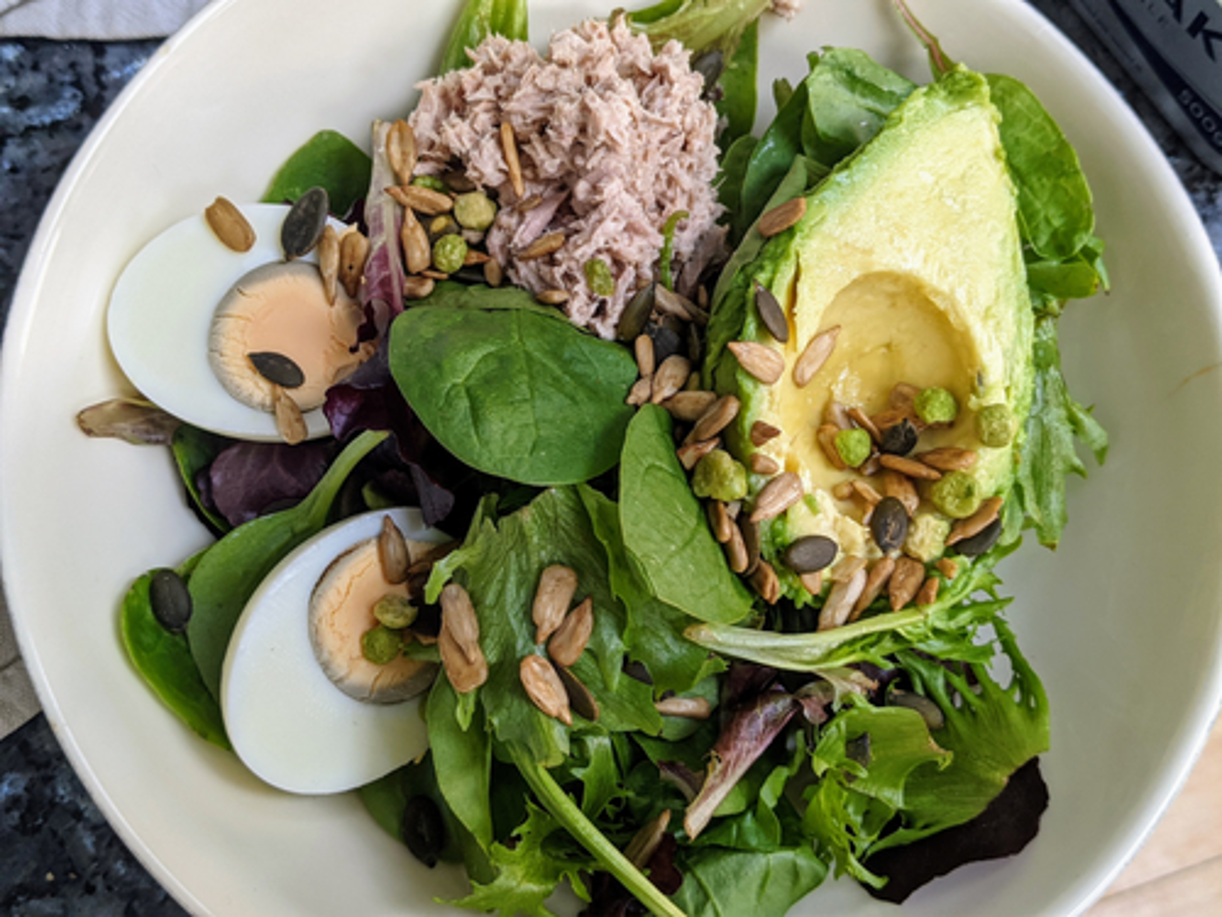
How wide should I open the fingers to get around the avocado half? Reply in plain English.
It's about 5.3 centimetres across.
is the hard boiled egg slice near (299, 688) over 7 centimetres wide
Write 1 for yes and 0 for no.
0
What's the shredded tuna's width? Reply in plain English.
Approximately 5.9 centimetres.
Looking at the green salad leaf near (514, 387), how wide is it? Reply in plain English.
My estimate is 3.1 centimetres.
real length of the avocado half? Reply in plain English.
9.8 centimetres end to end.
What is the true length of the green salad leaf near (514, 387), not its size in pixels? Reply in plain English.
It comes to about 4.6 centimetres.
